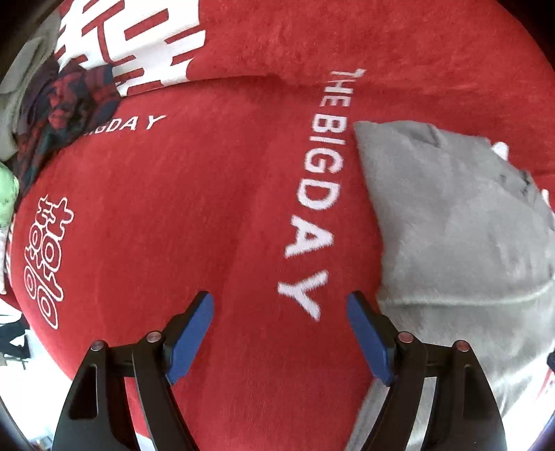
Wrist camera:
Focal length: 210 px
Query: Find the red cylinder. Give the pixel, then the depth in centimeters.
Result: Not found
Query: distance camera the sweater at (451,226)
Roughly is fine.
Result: 14 cm
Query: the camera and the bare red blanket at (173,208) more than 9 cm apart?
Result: Yes
